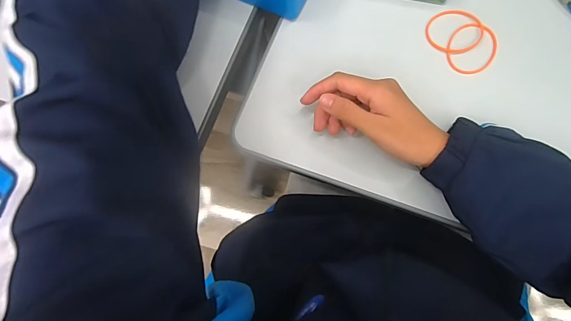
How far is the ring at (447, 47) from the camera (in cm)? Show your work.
Edges: (424, 31), (482, 31)
Physical size ~ 6.8 cm
Size in the image = 482 - 424 = 58 px
Focal length ~ 350 px
Distance from the camera = focal length * physical size / size in the image = 350 * 6.8 / 58 = 41.0 cm
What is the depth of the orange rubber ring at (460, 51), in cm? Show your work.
Edges: (444, 48), (497, 48)
Physical size ~ 6.1 cm
Size in the image = 497 - 444 = 53 px
Distance from the camera = focal length * physical size / size in the image = 350 * 6.1 / 53 = 40.3 cm
